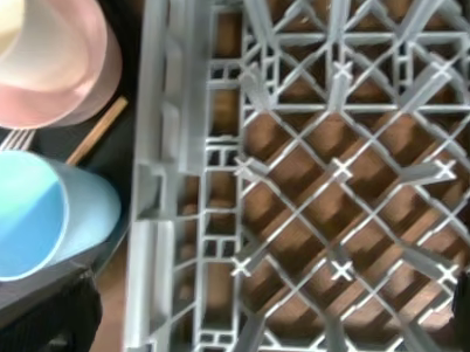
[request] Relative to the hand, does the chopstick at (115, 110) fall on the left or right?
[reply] Left.
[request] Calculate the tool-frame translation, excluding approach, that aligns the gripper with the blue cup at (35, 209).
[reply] Left 182 millimeters, down 86 millimeters.
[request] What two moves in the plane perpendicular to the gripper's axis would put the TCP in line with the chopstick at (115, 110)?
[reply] Left 132 millimeters, down 25 millimeters.
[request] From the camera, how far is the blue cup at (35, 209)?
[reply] ~282 millimeters.
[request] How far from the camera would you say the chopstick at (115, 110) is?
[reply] ~304 millimeters.
